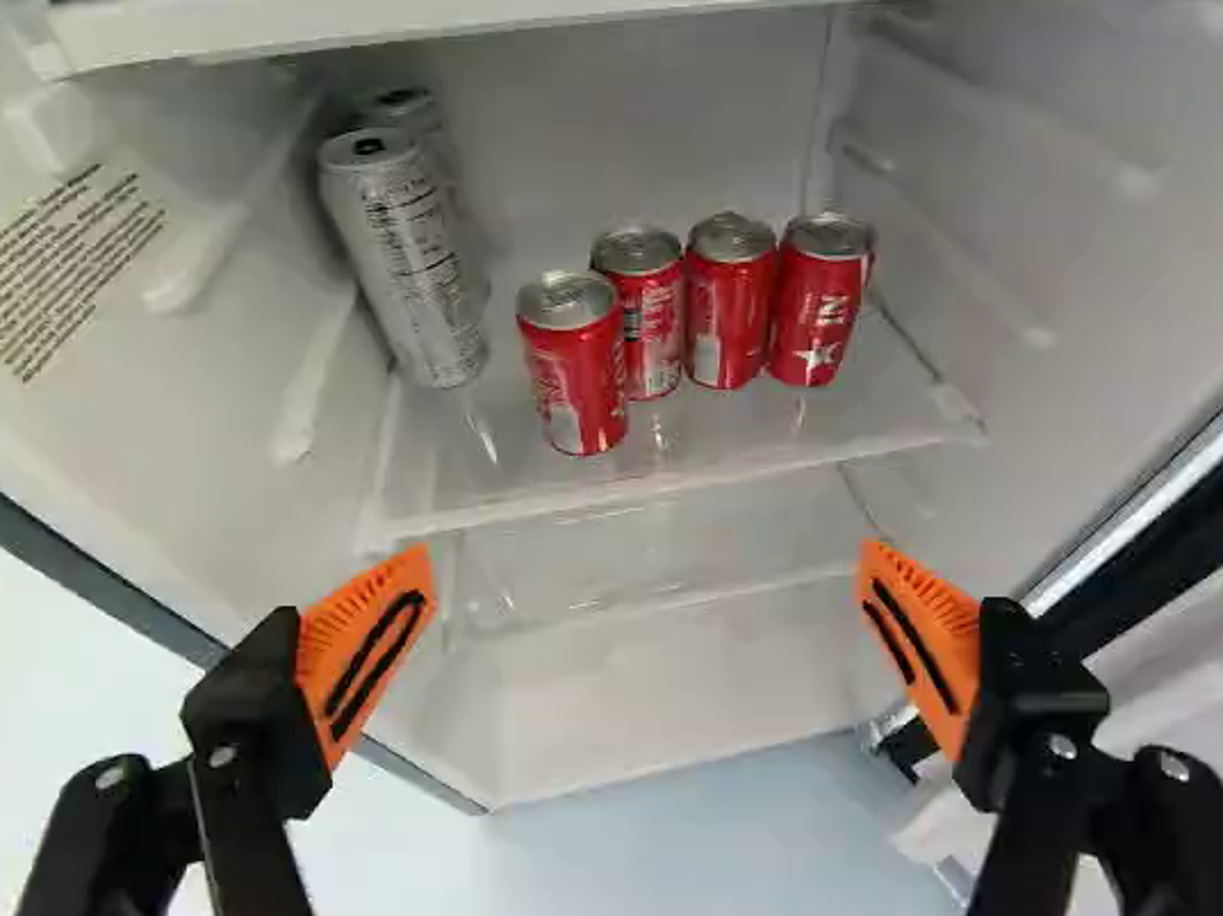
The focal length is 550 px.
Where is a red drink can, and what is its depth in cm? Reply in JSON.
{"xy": [732, 249], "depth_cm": 31.8}
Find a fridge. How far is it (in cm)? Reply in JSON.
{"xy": [1066, 78], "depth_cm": 25.4}
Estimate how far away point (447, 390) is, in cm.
41.6
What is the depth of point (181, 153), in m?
0.208
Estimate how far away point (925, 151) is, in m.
0.359
